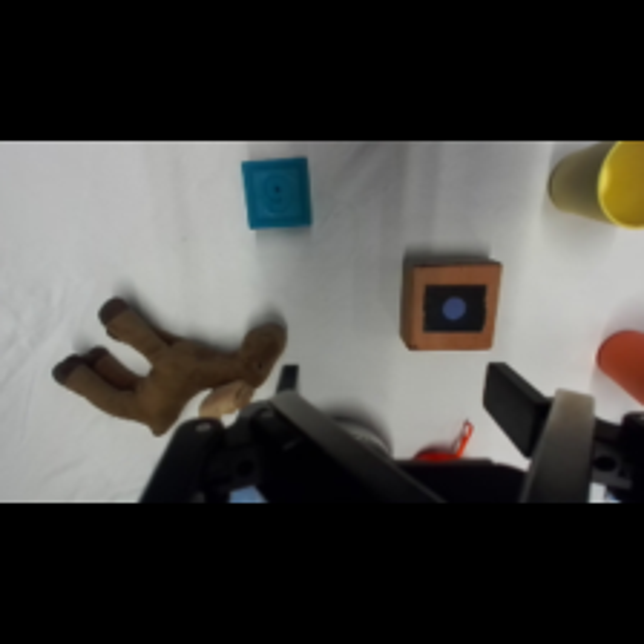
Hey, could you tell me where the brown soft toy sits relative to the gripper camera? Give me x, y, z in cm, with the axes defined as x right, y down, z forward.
-14.1, 4.3, 34.9
